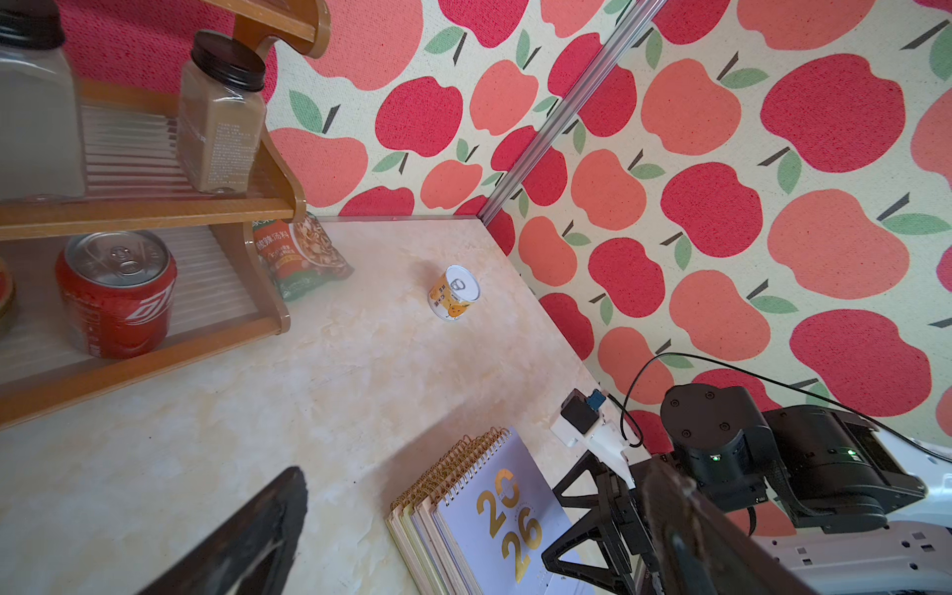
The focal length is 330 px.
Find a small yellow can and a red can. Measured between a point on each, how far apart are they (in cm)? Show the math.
Small yellow can: at (454, 292), depth ≈ 55.9 cm
Red can: at (117, 271), depth ≈ 24.2 cm
Offset in the image plane ≈ 23.0 cm
Depth offset = 55.9 - 24.2 = 31.7 cm
Distance = √(offset in the image plane² + depth offset²) = √(23.0² + 31.7²) = 39.2 cm
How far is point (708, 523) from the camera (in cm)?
7.0
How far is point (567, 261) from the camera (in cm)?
85.9
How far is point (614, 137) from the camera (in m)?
0.75
